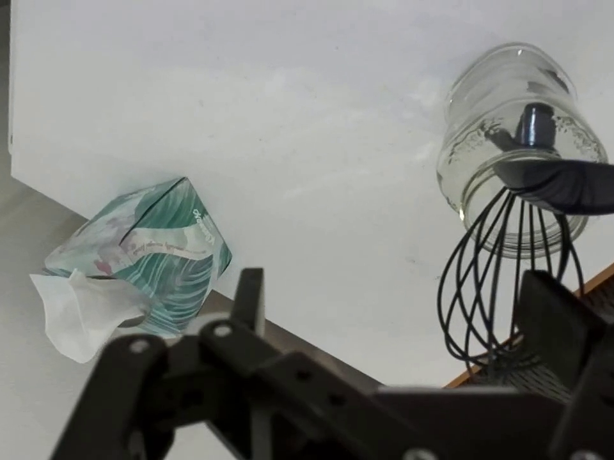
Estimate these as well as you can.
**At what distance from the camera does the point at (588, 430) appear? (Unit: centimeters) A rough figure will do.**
Looks like 7 cm.

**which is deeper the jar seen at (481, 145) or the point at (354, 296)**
The point at (354, 296) is farther.

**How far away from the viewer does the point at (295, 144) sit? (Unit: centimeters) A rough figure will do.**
I'd say 46 cm.

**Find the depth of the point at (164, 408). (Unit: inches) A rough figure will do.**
4 in, roughly.

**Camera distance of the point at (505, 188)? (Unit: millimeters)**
The depth is 233 mm.

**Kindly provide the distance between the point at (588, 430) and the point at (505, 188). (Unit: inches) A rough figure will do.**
Just about 7 in.

